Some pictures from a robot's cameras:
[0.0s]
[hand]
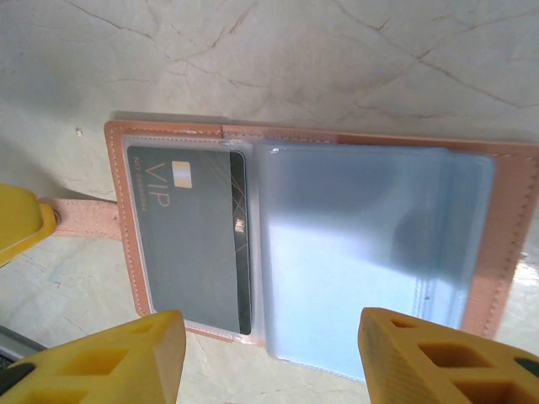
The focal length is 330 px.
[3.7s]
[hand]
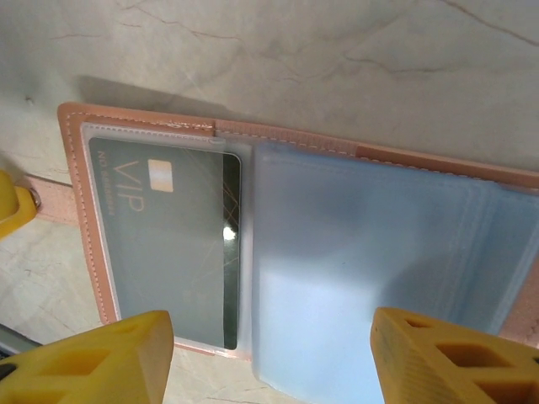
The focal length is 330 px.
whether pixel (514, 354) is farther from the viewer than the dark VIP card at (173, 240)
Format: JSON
{"estimate": false}
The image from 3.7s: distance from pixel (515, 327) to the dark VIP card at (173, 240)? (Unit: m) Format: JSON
{"estimate_m": 0.107}
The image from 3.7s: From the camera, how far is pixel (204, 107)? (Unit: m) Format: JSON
{"estimate_m": 0.107}
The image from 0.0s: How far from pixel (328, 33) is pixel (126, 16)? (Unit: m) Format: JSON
{"estimate_m": 0.080}
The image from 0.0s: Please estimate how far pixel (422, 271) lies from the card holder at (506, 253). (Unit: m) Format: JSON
{"estimate_m": 0.027}
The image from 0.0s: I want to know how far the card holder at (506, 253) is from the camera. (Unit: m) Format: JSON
{"estimate_m": 0.106}
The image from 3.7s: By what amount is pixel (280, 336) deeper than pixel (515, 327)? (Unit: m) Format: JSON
{"estimate_m": 0.027}
